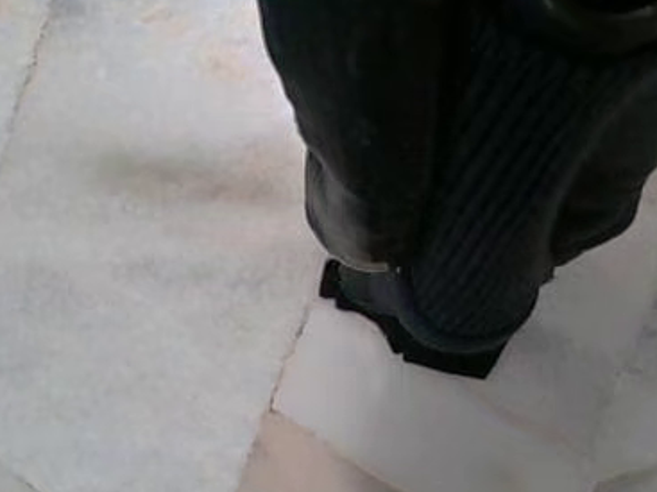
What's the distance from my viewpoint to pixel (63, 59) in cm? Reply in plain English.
I'd say 64.2 centimeters.
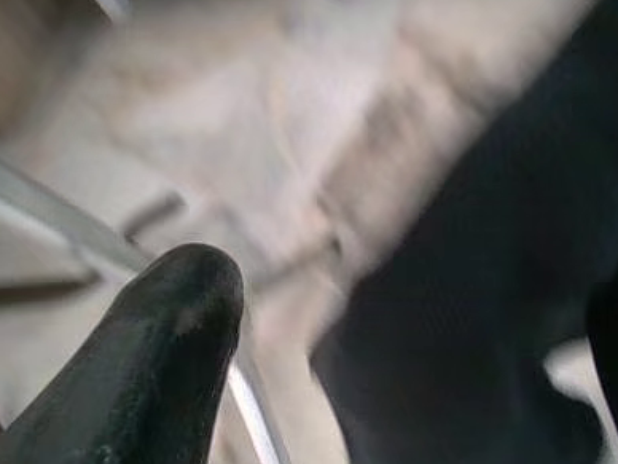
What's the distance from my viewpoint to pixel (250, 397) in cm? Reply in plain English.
I'd say 46.6 centimeters.
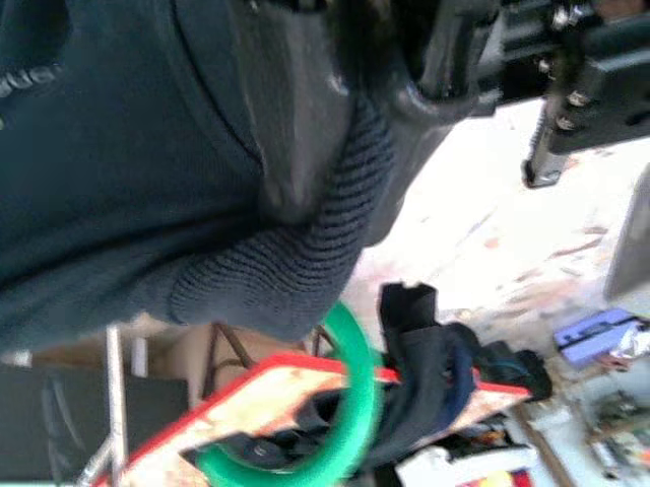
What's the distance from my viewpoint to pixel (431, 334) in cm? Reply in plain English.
I'd say 69.3 centimeters.
